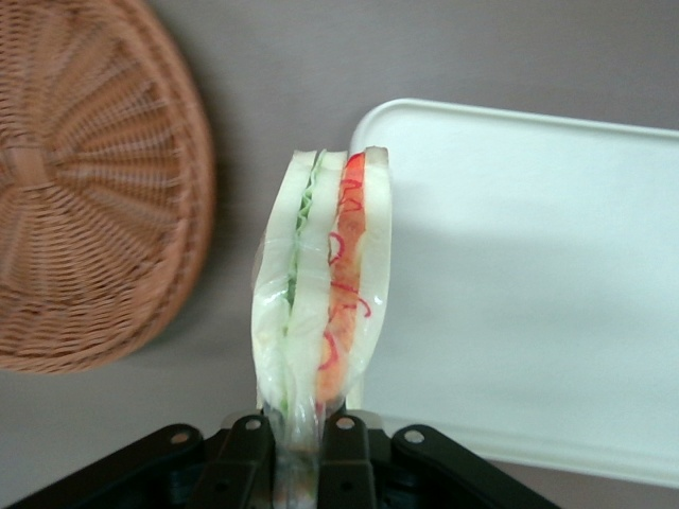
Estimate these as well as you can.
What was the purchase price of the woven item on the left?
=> Cannot be determined from the photo.
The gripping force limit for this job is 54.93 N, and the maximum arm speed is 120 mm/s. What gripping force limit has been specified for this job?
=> 54.93 N
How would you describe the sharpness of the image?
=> The image is somewhat soft and slightly blurry.
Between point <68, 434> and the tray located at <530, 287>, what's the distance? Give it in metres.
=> 0.423 m
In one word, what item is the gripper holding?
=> Sandwich
